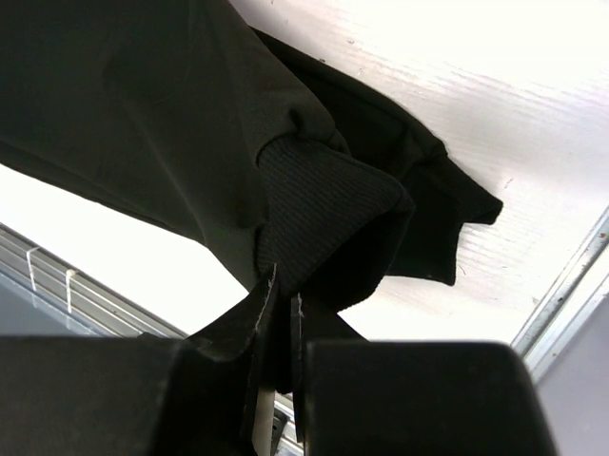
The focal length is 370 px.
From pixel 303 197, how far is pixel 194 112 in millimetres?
164

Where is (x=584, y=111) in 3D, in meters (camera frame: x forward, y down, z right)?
(0.200, -0.066, 0.152)

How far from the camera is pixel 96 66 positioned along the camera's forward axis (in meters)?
0.301

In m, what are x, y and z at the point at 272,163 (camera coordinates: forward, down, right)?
(0.174, -0.033, -0.015)

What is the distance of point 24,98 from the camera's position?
13.62 inches

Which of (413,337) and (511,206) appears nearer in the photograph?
(511,206)

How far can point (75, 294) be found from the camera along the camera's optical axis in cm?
47.5

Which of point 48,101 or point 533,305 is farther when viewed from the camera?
point 48,101

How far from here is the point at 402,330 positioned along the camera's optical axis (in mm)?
296

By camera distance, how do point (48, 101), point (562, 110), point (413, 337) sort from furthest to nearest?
point (48, 101) > point (413, 337) > point (562, 110)

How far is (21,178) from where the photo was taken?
0.431 m

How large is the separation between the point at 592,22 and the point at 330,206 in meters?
0.170

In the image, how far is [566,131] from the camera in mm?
206

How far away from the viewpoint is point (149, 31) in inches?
10.67

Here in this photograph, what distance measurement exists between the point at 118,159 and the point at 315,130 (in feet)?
0.746

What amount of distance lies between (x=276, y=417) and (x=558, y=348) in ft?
0.901

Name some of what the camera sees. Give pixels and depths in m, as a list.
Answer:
- ribbed cuff (324, 209): 0.148 m

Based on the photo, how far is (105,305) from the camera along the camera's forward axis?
45.5 cm
